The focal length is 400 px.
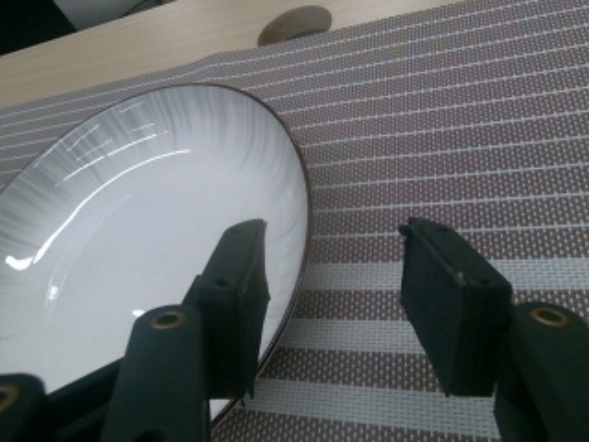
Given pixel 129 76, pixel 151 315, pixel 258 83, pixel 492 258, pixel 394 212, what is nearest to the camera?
pixel 151 315

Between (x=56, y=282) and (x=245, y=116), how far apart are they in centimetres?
13.2

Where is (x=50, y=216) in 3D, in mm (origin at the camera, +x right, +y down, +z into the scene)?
(-133, -3, 220)

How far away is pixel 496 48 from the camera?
0.637ft

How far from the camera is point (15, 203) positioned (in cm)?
21.3

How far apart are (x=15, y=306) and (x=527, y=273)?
230mm

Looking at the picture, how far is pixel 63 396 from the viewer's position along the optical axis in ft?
0.210

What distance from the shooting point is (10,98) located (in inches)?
13.87

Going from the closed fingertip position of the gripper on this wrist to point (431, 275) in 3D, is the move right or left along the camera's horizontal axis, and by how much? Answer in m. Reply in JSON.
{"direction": "right", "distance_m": 0.018}

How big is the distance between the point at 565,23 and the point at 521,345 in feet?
0.638

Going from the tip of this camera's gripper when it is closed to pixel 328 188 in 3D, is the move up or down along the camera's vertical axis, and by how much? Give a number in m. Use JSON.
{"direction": "up", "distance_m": 0.021}

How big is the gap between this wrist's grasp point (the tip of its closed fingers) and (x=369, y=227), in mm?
59

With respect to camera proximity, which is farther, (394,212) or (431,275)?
(394,212)

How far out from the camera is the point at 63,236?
0.218 m

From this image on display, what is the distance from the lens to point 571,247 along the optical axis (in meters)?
0.137

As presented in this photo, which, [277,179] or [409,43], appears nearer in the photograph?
[277,179]

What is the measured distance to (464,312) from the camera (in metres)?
0.070

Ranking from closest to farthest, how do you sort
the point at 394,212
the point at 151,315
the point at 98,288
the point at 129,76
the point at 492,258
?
1. the point at 151,315
2. the point at 492,258
3. the point at 394,212
4. the point at 98,288
5. the point at 129,76

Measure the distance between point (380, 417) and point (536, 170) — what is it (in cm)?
11.1

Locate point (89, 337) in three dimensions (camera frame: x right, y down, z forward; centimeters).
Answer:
(-9.4, 5.4, 18.4)

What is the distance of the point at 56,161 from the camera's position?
0.725ft

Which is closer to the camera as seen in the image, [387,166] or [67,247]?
[387,166]

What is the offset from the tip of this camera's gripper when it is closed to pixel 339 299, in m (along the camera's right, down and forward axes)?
(0.007, 0.024, 0.043)

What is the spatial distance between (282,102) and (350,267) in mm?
113

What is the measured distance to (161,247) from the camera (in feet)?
0.642

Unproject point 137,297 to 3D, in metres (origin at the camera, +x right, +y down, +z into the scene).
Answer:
(-0.073, 0.036, 0.187)

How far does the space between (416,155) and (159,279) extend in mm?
131
